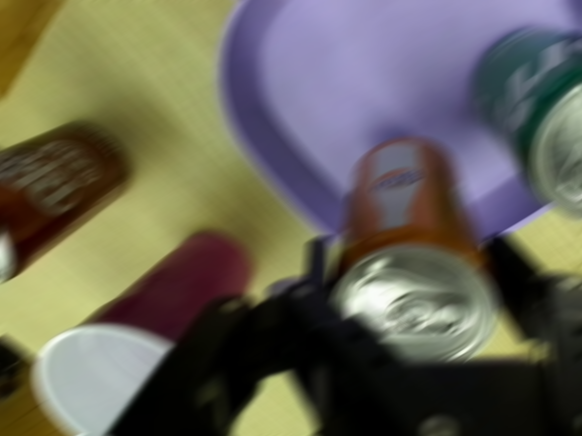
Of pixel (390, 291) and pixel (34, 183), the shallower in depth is pixel (390, 291).
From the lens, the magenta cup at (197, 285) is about 25.2cm away.
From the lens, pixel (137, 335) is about 20.0cm away.
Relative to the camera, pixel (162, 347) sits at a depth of 20.1cm.
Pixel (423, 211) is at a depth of 14.7cm.
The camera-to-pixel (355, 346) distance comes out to 8.8cm.
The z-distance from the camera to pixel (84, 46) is 27.1cm.
